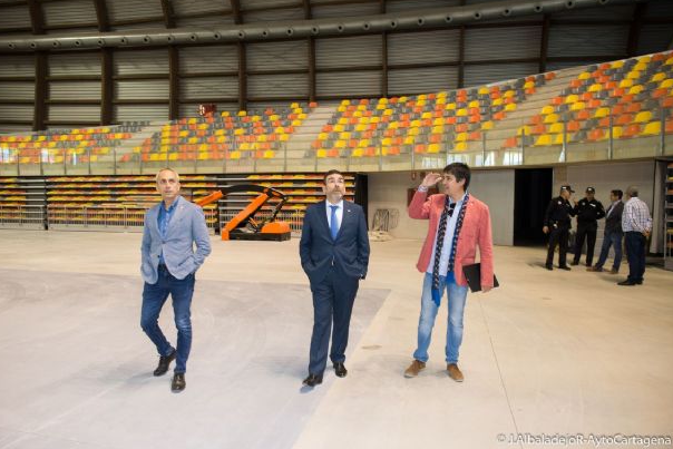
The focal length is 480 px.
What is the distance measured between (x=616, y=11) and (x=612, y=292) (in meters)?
15.2

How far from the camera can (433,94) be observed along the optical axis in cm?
1827

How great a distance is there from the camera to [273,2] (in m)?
19.8

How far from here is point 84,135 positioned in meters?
20.9

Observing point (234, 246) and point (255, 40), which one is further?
point (255, 40)

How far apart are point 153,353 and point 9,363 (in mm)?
1028

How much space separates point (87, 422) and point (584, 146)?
10.7 meters

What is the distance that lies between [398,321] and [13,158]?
19.3 metres

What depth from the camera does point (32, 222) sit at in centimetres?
1864

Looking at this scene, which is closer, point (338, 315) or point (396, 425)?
point (396, 425)

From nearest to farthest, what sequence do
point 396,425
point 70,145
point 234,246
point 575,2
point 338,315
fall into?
point 396,425, point 338,315, point 234,246, point 575,2, point 70,145

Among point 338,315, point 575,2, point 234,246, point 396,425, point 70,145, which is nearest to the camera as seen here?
point 396,425

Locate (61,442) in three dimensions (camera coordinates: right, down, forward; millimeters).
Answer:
(-1405, 1117, 2454)

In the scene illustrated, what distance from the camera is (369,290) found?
261 inches

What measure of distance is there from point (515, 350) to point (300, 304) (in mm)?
2515

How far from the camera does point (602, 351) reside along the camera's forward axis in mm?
4034

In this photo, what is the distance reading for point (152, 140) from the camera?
1929 cm

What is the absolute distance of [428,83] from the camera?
1978 cm

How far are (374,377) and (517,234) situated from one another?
14235mm

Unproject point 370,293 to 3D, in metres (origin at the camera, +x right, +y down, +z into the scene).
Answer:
(0.45, 0.91, 6.40)

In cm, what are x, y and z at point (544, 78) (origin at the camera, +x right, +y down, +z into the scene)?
(717, -504, 1684)

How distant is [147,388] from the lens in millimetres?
3199

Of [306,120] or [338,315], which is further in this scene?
[306,120]
